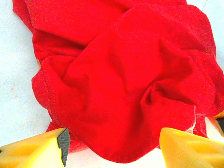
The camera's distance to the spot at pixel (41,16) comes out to 14.3 centimeters.
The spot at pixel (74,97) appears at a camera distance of 14.4 centimeters.
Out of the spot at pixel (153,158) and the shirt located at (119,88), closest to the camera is the shirt located at (119,88).
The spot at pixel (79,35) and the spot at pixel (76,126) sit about 10.2 centimeters from each other.
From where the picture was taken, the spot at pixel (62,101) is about 13.7 centimeters away.
